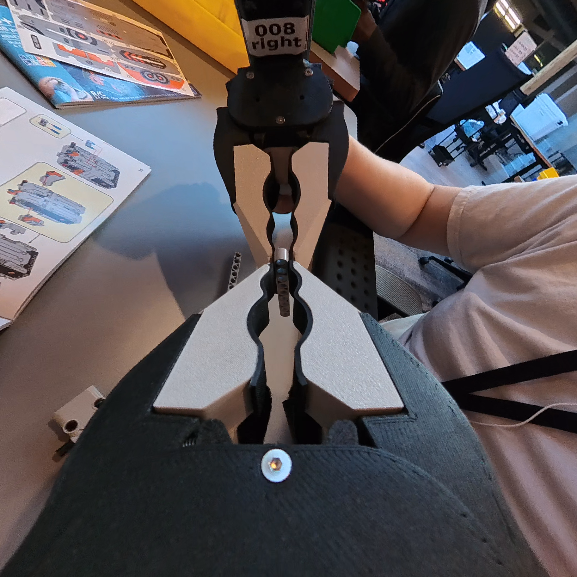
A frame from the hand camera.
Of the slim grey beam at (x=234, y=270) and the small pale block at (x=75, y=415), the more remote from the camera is the slim grey beam.
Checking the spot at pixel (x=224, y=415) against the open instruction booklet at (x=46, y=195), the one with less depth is the spot at pixel (x=224, y=415).
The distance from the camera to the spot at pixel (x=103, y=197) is 22.5 centimeters.
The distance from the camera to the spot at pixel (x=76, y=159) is 22.6 centimeters.
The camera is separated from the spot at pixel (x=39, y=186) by 20.0 centimeters.
